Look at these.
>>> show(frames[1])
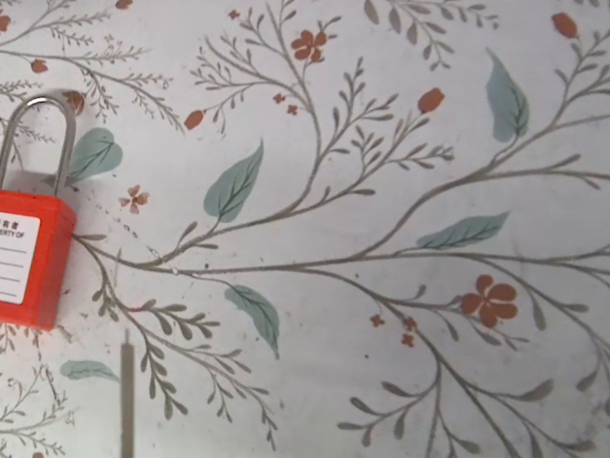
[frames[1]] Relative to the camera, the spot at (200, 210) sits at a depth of 206 millimeters.
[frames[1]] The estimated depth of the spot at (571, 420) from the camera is 199 millimeters.
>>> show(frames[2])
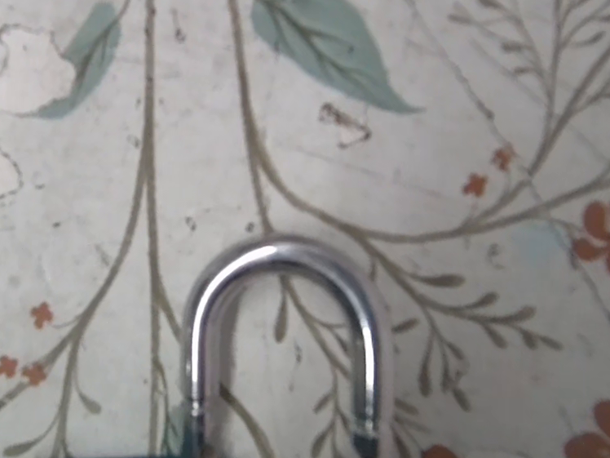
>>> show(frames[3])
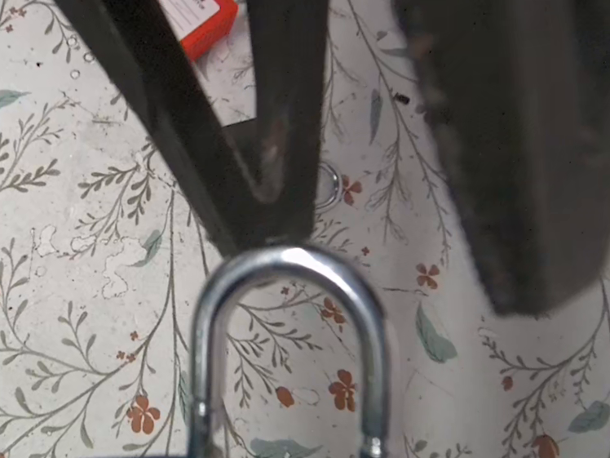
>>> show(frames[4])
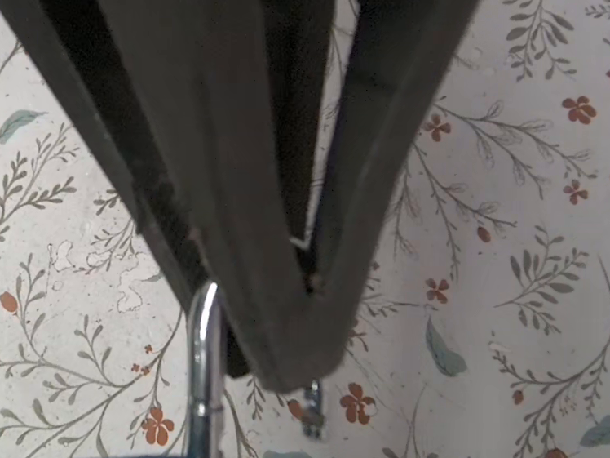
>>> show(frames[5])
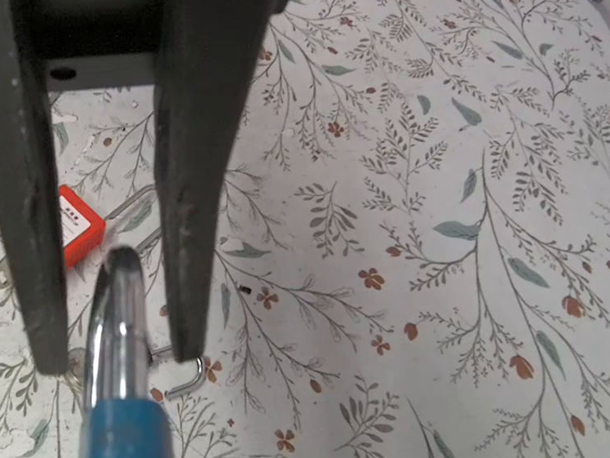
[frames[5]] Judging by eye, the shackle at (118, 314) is 88 millimeters from the camera.
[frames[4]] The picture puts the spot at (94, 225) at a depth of 263 millimeters.
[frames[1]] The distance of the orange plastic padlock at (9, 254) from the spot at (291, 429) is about 113 millimeters.
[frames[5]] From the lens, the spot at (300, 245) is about 395 millimeters away.
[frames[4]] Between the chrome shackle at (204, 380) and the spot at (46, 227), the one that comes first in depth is the chrome shackle at (204, 380).
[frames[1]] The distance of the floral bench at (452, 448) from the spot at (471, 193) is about 79 millimeters.
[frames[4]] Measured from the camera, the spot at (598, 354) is 325 millimeters away.
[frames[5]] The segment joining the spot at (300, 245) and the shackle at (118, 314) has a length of 308 millimeters.
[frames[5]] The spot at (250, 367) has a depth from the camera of 332 millimeters.
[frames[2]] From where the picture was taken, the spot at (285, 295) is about 98 millimeters away.
